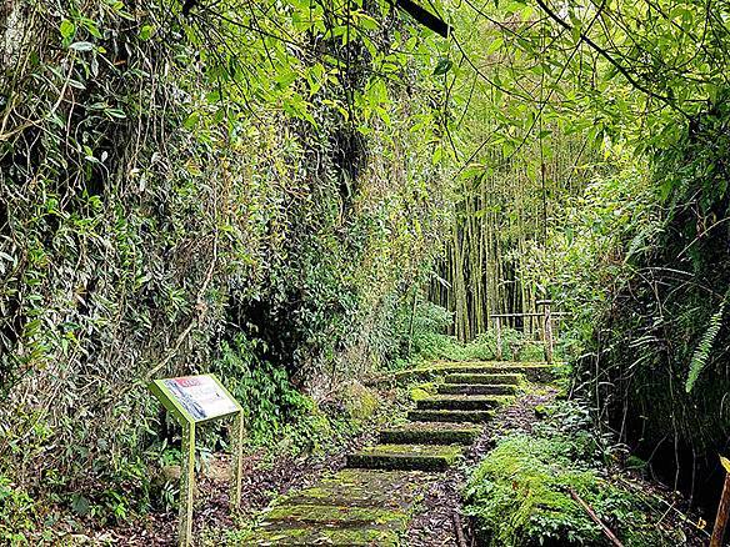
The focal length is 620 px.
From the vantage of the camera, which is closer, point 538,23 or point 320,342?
point 538,23

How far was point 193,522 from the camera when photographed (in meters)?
4.07

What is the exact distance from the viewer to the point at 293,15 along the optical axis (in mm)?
2333

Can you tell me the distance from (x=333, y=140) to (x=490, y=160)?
435cm

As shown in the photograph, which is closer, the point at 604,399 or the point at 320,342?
the point at 604,399

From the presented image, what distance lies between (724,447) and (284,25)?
3.84 m

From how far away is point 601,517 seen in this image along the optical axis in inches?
127

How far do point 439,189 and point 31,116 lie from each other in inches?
301

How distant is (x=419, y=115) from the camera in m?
2.44

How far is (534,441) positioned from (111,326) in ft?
10.3

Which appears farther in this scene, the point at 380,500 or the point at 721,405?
the point at 380,500

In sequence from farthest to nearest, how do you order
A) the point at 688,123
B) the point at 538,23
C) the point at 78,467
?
1. the point at 78,467
2. the point at 688,123
3. the point at 538,23

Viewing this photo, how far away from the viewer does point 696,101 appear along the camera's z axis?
106 inches

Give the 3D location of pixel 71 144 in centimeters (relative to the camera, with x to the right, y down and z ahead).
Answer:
(-147, -65, 314)

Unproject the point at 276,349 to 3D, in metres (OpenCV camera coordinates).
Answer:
(-0.91, 0.78, 6.46)

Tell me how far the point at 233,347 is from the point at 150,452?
1.56 metres

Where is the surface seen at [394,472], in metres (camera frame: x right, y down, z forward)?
(0.25, 1.71, 5.35)

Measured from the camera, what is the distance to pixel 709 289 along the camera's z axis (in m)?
3.47

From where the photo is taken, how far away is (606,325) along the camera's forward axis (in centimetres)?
460

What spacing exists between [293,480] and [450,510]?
1.48 m

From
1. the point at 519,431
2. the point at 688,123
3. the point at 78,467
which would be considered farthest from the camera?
the point at 519,431

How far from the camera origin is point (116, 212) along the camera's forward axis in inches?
135

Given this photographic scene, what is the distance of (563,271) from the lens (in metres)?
5.47
